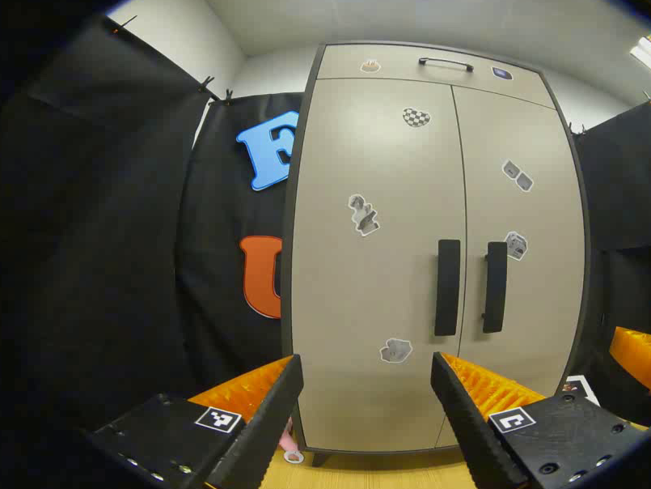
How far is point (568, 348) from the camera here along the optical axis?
0.821ft

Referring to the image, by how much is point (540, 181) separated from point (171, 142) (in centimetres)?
95.6

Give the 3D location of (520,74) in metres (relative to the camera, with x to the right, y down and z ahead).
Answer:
(0.369, -0.406, 0.301)

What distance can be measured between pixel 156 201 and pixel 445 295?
77.6 centimetres

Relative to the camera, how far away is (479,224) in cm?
30.0

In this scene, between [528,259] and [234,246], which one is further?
[234,246]

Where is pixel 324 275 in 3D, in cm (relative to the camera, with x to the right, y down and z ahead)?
(-0.2, 4.5, 32.8)

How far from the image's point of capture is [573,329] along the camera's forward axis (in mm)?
251

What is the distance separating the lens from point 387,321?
31.3 centimetres

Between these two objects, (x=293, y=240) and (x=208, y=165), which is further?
(x=208, y=165)

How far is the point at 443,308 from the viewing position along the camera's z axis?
0.274 m

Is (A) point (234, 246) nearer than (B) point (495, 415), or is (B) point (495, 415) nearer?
(B) point (495, 415)

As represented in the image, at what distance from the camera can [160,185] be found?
2.139 feet

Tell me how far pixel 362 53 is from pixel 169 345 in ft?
3.124

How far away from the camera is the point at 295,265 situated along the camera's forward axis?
1.095 feet

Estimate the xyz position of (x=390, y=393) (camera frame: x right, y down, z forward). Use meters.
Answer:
(0.081, 0.241, 0.305)

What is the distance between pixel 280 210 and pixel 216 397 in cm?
73.8

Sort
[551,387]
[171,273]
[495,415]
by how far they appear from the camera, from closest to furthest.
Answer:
[495,415] < [551,387] < [171,273]

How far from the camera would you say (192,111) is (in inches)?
28.60

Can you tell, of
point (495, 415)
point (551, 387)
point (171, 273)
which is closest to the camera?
point (495, 415)

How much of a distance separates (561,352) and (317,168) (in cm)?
51.7

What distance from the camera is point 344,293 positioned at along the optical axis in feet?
1.061

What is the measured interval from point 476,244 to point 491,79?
1.209 feet
